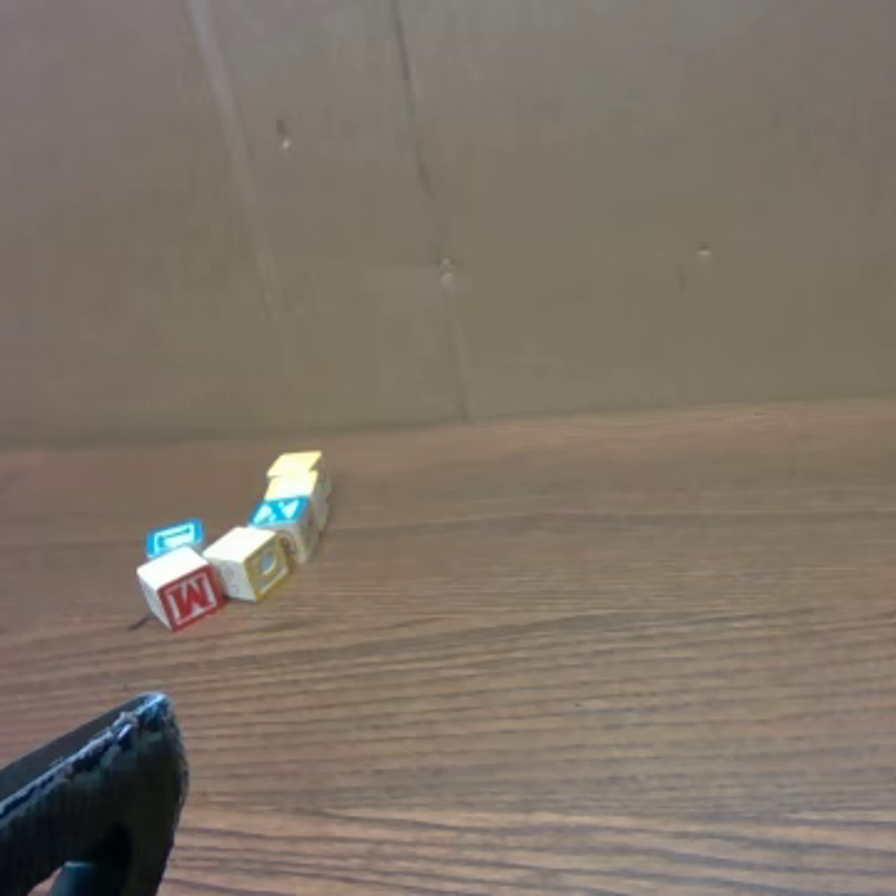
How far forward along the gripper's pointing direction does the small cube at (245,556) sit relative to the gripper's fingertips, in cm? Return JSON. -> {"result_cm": 30.7}
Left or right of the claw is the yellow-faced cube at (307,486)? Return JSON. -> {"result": "left"}
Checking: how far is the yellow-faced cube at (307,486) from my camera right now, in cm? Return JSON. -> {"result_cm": 51.2}
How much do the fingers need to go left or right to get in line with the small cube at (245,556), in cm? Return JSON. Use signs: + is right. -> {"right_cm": -18.1}
